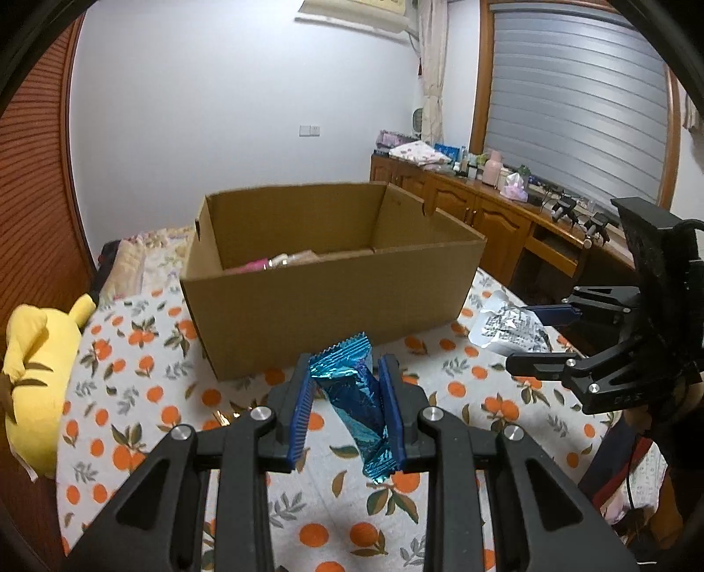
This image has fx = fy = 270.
Question: Give me the range from the camera to the point at <324, 165>. Measure in feet. Leave out the unit.
Answer: 6.8

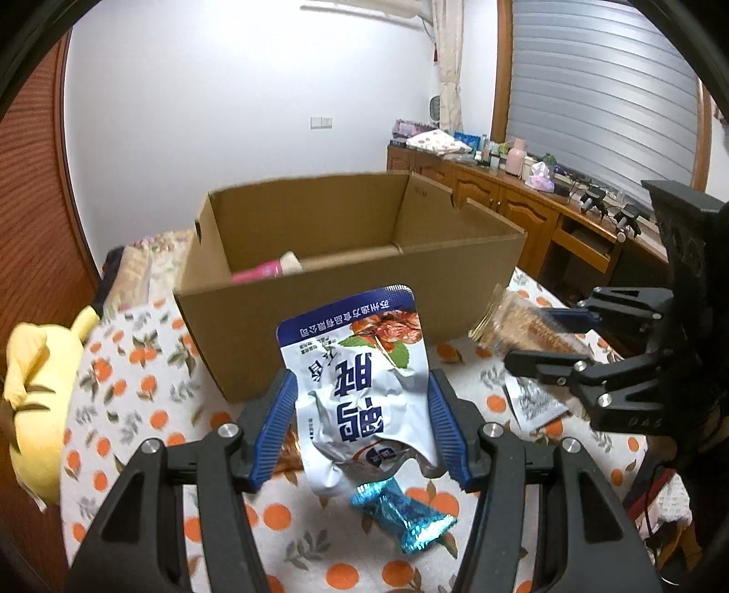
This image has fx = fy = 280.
Question: Give me the range from the camera to the point at <509, 449>. Measure in feet. Leave out the unit.
Answer: 0.2

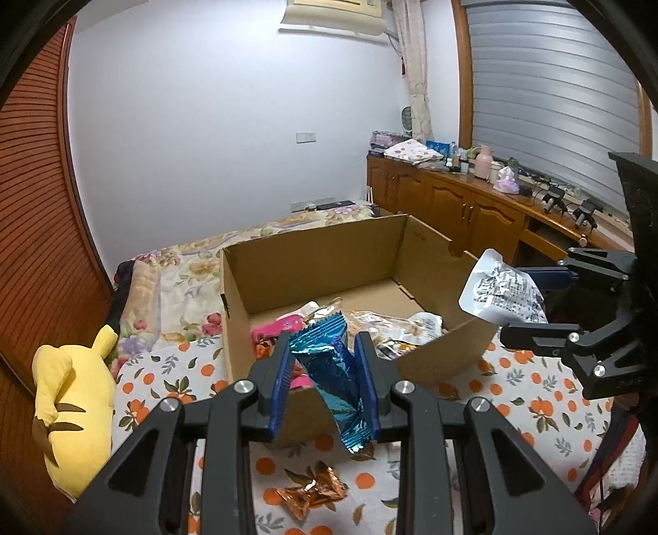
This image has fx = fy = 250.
Question: Give me the range from the camera to the point at <452, 284>. Measure in feet. Leave out the unit.
Answer: 1.1

